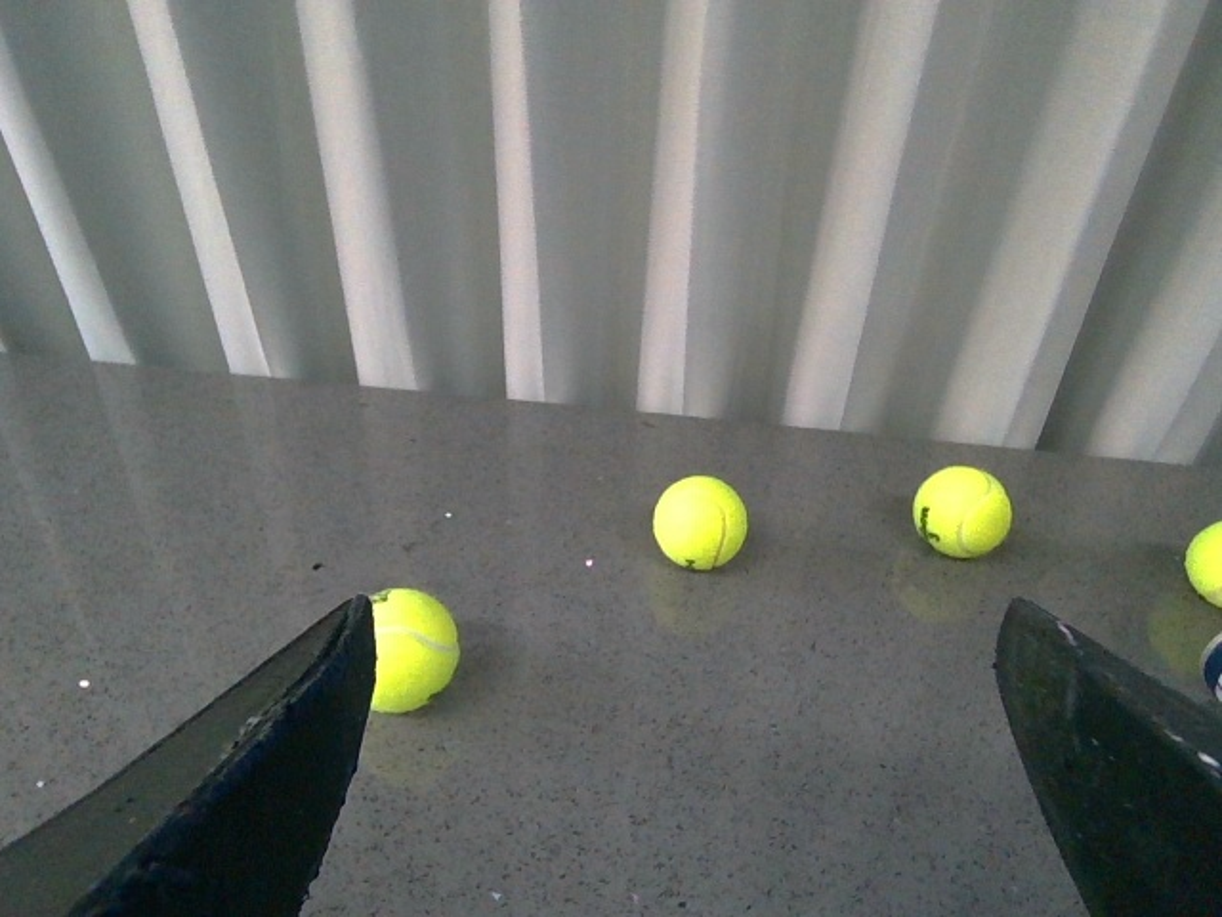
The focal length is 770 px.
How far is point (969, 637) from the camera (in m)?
0.508
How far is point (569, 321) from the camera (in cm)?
72.3
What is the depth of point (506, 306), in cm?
71.7
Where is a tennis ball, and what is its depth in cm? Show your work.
Location: (697, 514)
Edge pixels: (667, 555), (732, 490)
Size in pixels = √((732 − 667)² + (555 − 490)²) = 92 px
Real size ≈ 6.5 cm
Distance = focal length × real size ÷ size in pixels = 770 × 6.5 ÷ 92 = 54.4 cm
